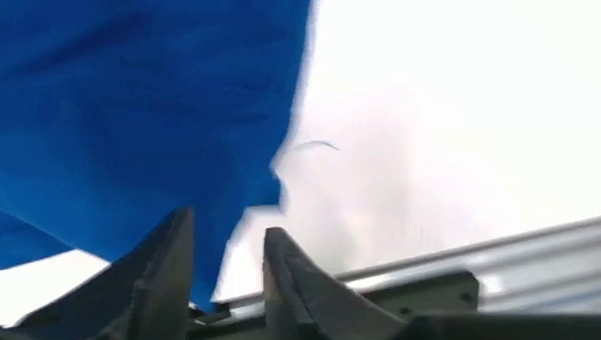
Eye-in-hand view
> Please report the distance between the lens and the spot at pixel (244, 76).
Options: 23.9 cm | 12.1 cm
23.9 cm
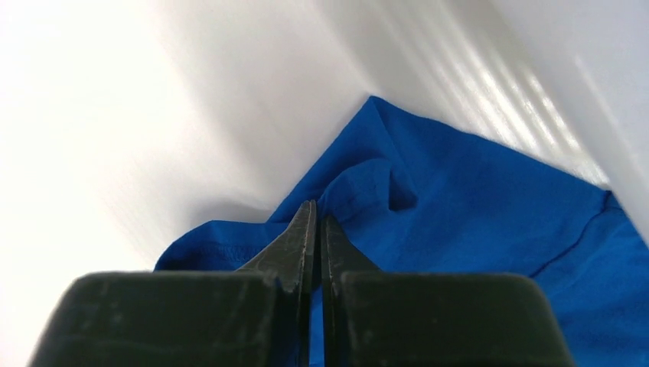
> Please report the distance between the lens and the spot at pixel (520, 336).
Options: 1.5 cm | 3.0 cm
3.0 cm
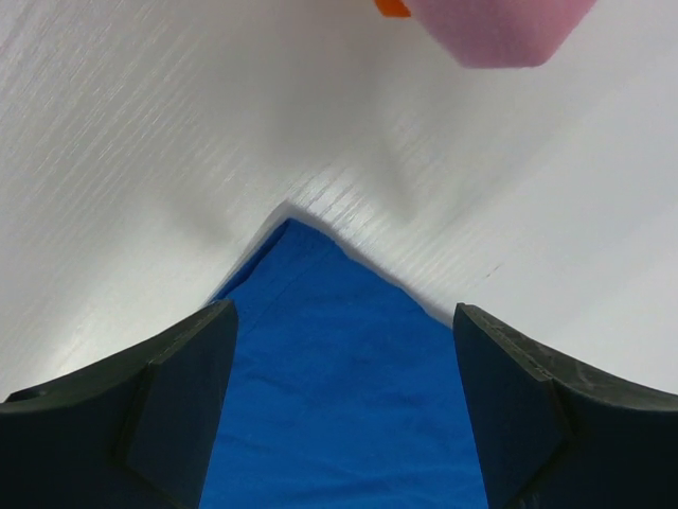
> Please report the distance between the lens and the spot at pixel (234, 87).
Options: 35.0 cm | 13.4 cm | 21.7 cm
13.4 cm
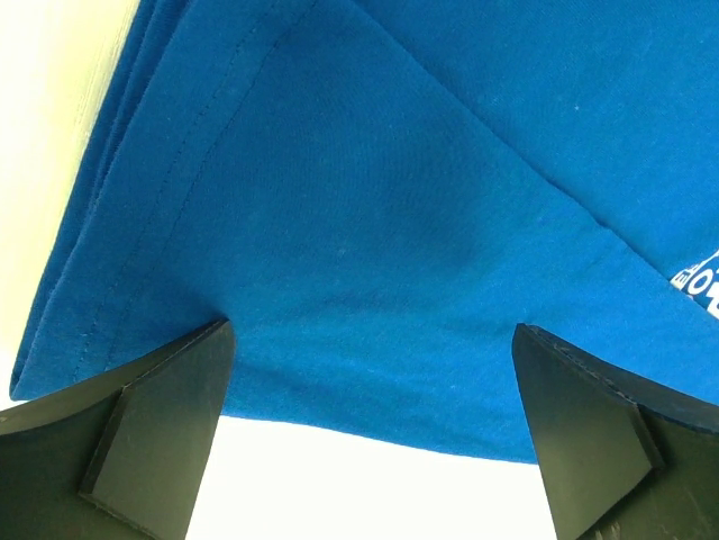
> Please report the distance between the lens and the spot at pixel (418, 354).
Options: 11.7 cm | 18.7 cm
18.7 cm
